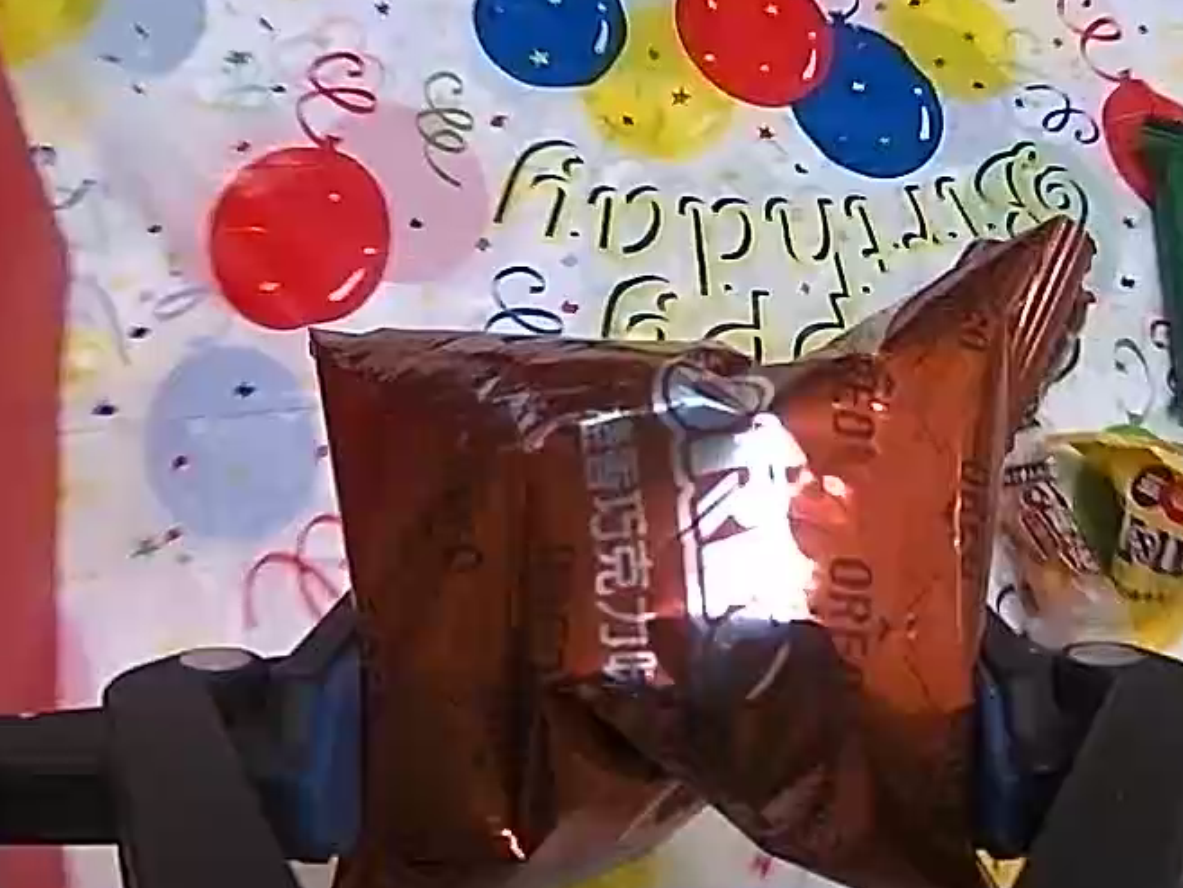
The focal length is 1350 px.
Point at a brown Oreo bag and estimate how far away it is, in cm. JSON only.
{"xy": [676, 586], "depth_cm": 11.2}
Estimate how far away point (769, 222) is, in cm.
33.3
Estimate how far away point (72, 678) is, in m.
0.246
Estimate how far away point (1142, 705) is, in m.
0.094
